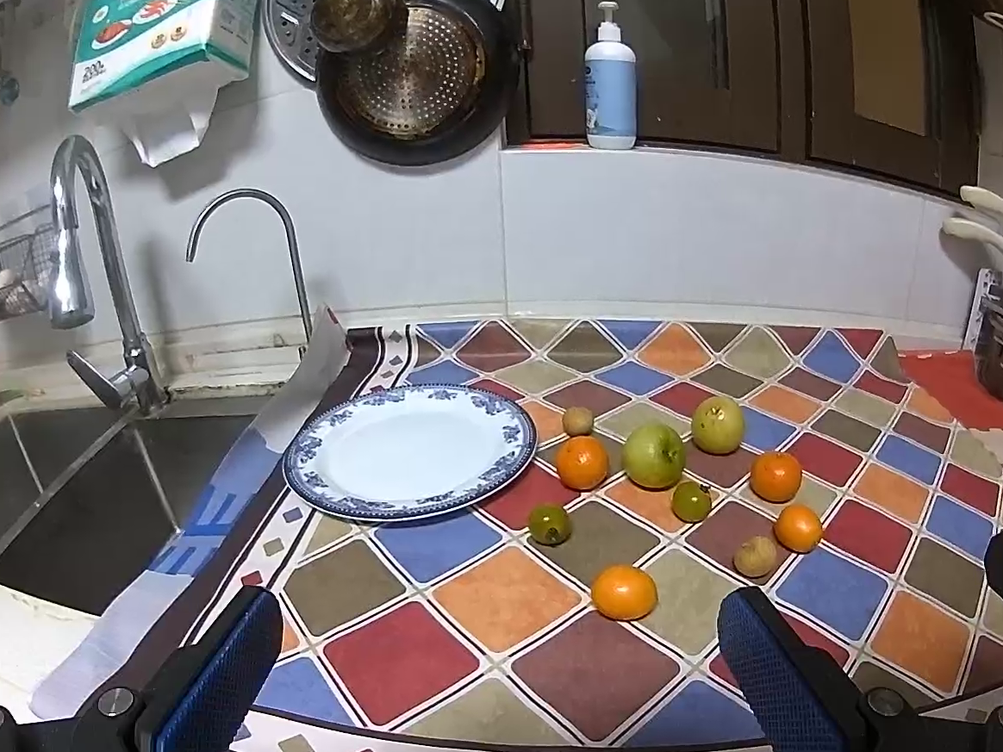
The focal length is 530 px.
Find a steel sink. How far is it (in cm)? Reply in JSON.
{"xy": [50, 493], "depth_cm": 45.9}
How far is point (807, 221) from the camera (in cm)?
54.6
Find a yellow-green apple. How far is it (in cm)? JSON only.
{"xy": [718, 424], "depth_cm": 41.5}
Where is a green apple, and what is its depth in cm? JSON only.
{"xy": [653, 456], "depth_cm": 37.8}
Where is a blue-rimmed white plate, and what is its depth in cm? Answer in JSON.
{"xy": [412, 454], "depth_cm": 45.6}
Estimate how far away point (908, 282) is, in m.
0.565
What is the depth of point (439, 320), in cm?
63.7
